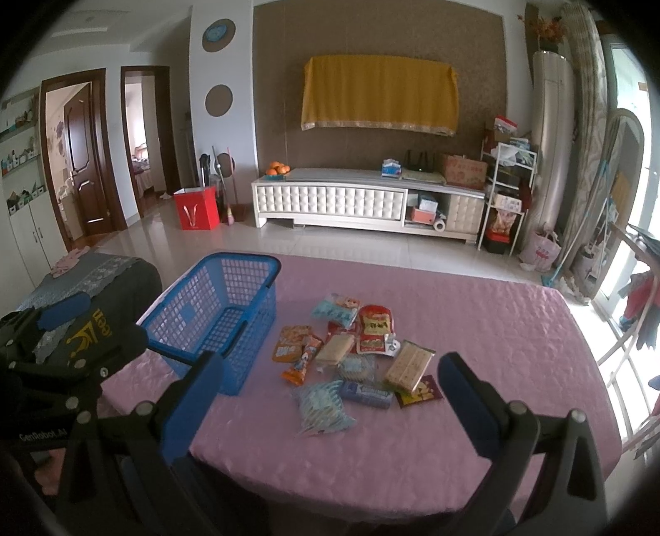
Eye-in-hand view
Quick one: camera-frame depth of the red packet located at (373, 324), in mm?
474 millimeters
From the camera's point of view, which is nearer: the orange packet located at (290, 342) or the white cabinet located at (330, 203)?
the orange packet
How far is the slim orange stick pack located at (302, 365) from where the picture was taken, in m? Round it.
0.39 meters
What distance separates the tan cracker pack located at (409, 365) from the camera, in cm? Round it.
39 centimeters
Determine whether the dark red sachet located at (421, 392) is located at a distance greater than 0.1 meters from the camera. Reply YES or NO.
YES
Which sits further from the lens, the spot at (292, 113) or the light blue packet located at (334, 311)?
the spot at (292, 113)
